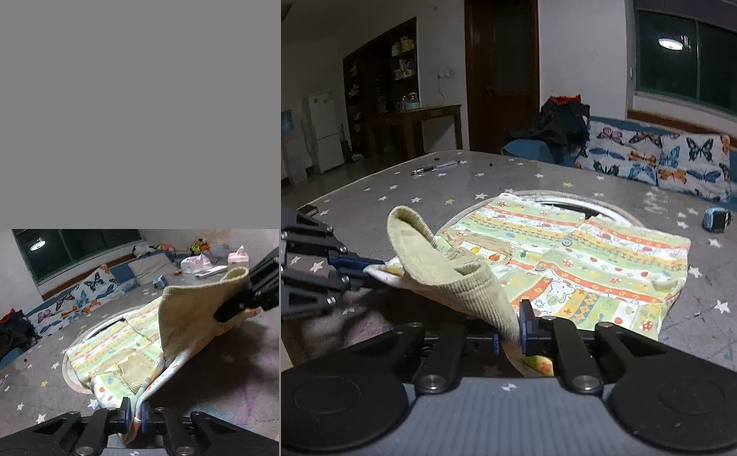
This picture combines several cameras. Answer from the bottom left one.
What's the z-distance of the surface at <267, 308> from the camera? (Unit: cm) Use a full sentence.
The depth of the surface at <267, 308> is 12.4 cm.

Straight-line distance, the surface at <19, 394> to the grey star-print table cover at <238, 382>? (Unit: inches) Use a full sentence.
Measured in 3D, the distance from the surface at <19, 394> to the grey star-print table cover at <238, 382> is 16.6 in.

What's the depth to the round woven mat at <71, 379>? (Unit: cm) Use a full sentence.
Measured from the camera, the round woven mat at <71, 379> is 29.7 cm away.

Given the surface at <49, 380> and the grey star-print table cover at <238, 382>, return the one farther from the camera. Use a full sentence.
Given the surface at <49, 380> and the grey star-print table cover at <238, 382>, the farther one from the lens is the surface at <49, 380>.

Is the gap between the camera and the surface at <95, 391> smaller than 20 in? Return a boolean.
true

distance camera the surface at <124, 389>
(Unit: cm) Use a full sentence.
The camera is separated from the surface at <124, 389> by 20.6 cm.

